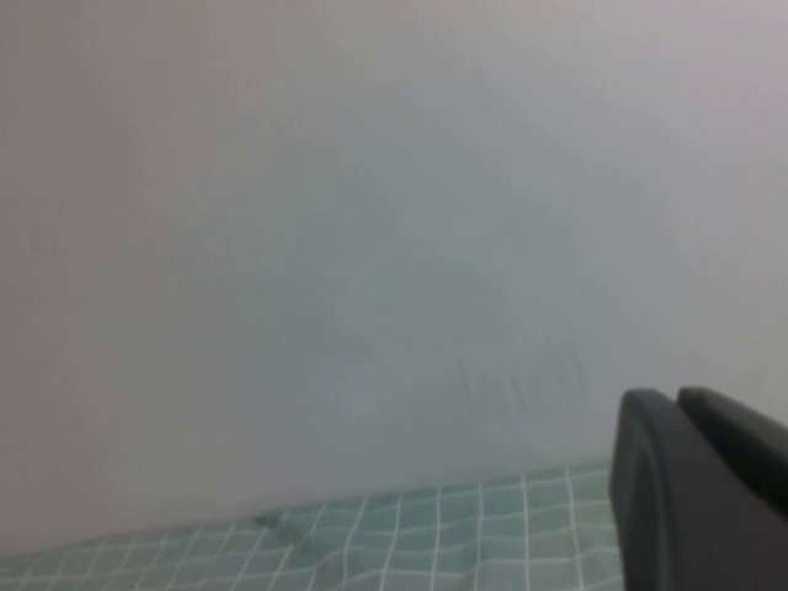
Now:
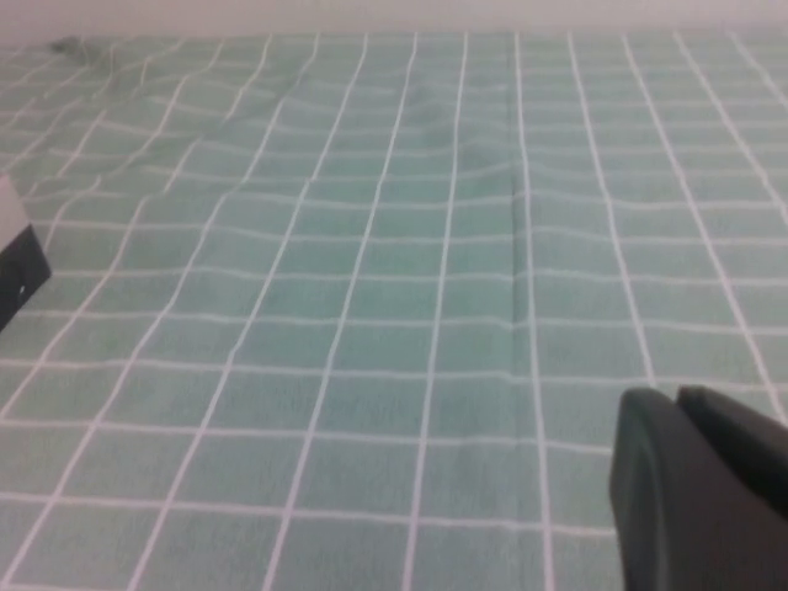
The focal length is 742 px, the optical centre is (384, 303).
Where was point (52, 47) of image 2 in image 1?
[255, 521]
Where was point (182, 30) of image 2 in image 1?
[364, 493]
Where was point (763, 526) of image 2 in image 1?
on the gripper
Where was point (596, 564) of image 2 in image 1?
out of view
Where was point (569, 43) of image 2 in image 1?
hidden
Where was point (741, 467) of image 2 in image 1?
on the gripper
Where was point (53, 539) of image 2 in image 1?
out of view
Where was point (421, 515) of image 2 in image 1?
out of view
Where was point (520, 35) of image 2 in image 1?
hidden
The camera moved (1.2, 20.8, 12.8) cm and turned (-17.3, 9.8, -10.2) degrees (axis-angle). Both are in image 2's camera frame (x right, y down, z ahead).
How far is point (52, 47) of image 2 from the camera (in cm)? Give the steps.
Match in image 1: (255, 521)
Lens distortion: small
Without the rotation = (255, 521) rotated by (17.3, -9.8, 10.2) degrees = (108, 259)
Disparity in y = 259 − 47 = 212 px
Pixels from centre = 259 − 303 = -44 px
Depth = (focal length × move down − pixels from centre × move ahead) / disparity = (742 × 20.8 − (-44) × 12.8) / 212 = (15433.6 − (-563.2)) / 212 = 15996.8 / 212 = 75.5 cm
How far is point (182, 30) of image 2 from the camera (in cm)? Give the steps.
Match in image 1: (364, 493)
Lens distortion: small
Without the rotation = (364, 493) rotated by (17.3, -9.8, 10.2) degrees = (224, 249)
Disparity in y = 249 − 30 = 219 px
Pixels from centre = 249 − 303 = -54 px
Depth = (focal length × move down − pixels from centre × move ahead) / disparity = (742 × 20.8 − (-54) × 12.8) / 219 = (15433.6 − (-691.2)) / 219 = 16124.8 / 219 = 73.6 cm
